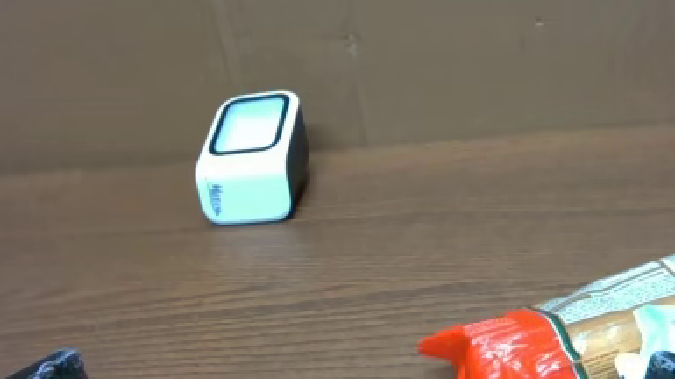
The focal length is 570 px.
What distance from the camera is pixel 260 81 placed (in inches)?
25.78

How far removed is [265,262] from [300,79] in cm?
24.7

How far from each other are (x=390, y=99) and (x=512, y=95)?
0.130 metres

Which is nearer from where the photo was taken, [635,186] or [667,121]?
[635,186]

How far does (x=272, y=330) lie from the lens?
0.396m

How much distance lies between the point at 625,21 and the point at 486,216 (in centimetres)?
24.1

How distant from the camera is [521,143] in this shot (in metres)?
0.579

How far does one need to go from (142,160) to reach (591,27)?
558mm

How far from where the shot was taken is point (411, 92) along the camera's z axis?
0.612 meters

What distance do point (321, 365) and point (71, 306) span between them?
24.0cm

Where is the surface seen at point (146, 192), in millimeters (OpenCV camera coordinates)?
(-217, 3, 658)

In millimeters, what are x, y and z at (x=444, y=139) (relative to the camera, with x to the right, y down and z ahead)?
(120, -56, 627)

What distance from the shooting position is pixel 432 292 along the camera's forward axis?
15.66 inches

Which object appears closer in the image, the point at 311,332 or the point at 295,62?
the point at 311,332

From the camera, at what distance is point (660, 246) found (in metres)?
0.389

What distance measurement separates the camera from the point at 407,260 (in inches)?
17.25

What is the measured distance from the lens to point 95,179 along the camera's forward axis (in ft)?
2.381

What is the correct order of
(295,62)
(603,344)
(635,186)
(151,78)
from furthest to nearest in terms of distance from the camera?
(151,78)
(295,62)
(635,186)
(603,344)

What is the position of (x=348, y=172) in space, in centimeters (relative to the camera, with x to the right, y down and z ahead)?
(1.2, -1.8, 60.1)

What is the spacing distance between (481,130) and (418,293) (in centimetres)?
27.1

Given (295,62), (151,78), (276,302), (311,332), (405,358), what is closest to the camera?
(405,358)

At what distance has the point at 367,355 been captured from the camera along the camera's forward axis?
1.171 ft

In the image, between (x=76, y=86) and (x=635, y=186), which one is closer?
(x=635, y=186)
